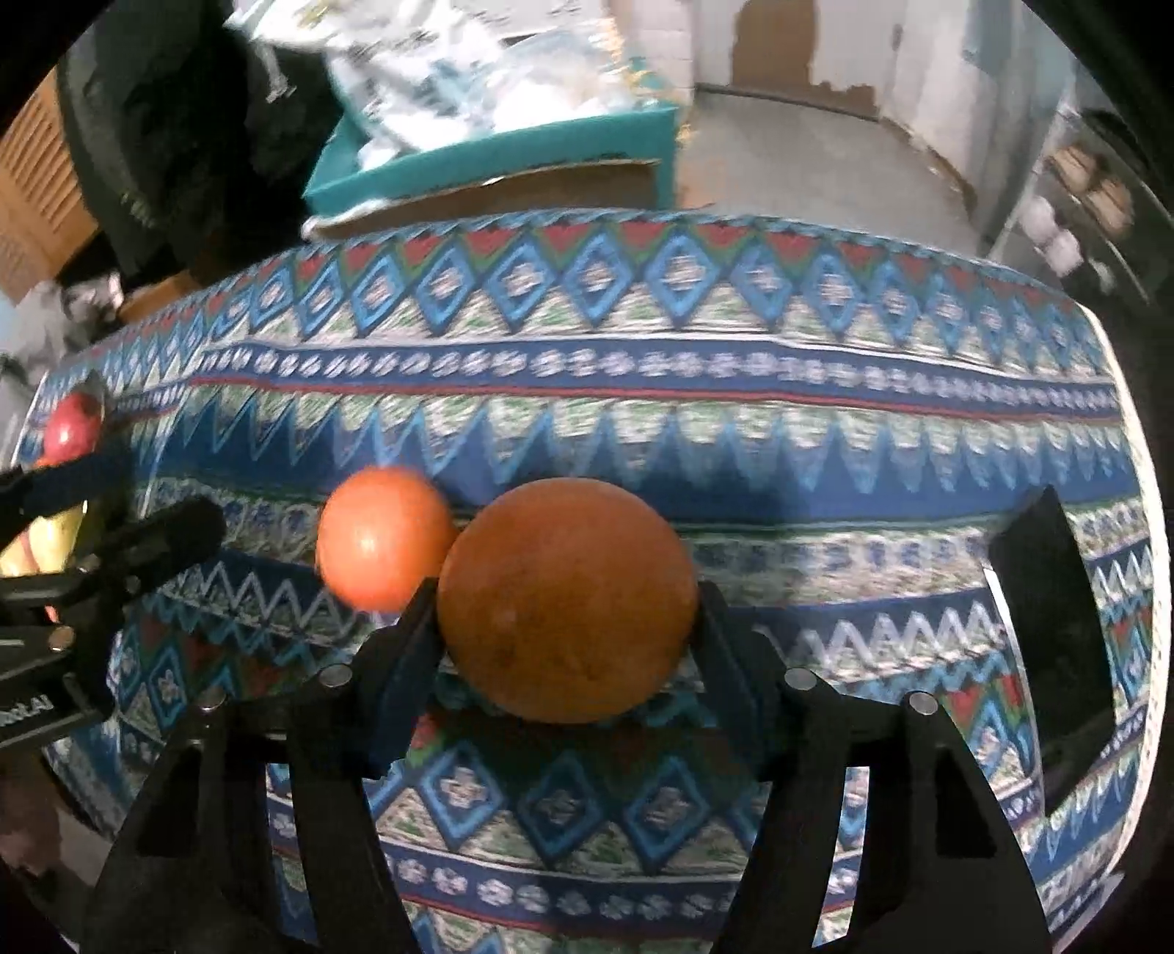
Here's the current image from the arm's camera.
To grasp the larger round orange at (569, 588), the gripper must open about 5.7 centimeters.
